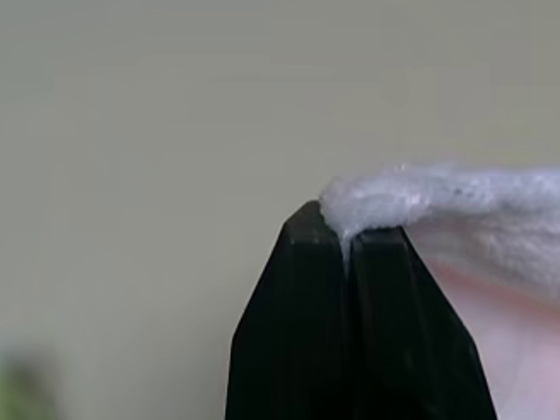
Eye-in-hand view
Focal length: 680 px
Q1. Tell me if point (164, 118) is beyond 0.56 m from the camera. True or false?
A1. False

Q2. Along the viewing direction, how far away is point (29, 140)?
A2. 0.375 m

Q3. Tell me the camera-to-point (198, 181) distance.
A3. 0.347 m

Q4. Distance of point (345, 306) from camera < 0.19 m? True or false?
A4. True

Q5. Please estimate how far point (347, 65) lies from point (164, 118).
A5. 0.108 m

